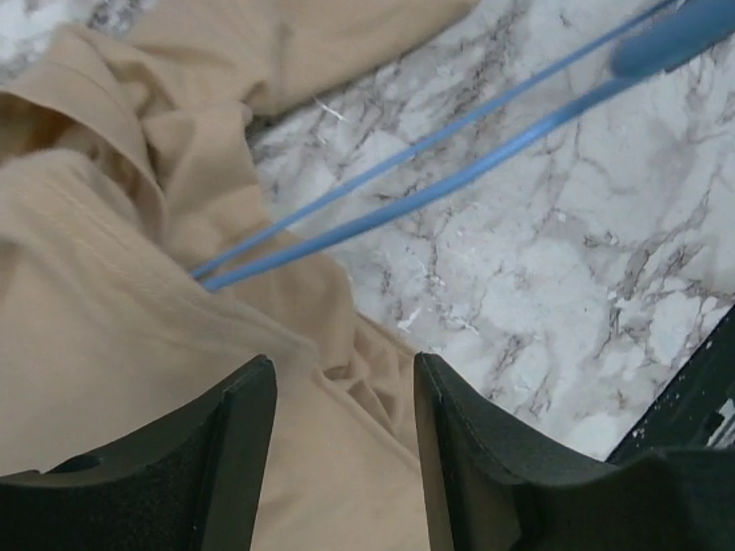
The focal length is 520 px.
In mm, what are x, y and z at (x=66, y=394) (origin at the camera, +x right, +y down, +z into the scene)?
(-94, 37, 161)

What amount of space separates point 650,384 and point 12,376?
15.15 inches

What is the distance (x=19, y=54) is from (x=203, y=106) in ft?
0.377

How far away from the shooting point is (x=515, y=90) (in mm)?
345

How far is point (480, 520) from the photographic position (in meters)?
0.067

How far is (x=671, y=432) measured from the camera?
1.247 ft

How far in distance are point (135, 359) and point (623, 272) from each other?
330 mm

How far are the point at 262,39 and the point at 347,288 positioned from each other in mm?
129

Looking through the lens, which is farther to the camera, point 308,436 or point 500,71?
point 500,71

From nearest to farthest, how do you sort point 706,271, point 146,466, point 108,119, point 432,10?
point 146,466, point 108,119, point 432,10, point 706,271

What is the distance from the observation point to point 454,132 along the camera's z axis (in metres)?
0.332

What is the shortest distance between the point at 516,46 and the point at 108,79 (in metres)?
0.253

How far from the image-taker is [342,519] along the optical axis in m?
0.252

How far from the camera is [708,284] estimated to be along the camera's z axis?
1.286 ft

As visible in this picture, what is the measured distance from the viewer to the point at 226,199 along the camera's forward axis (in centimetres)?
23.1

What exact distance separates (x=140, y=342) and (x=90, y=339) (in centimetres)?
1.5

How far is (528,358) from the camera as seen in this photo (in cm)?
34.5

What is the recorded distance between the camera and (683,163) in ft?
1.268

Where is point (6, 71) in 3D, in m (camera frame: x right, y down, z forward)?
(-0.179, -0.101, 0.262)

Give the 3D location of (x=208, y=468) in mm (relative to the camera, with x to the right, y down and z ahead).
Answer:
(-26, 32, 85)

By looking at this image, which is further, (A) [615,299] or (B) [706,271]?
(B) [706,271]

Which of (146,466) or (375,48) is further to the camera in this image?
(375,48)

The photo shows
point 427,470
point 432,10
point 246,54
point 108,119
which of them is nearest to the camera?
point 427,470
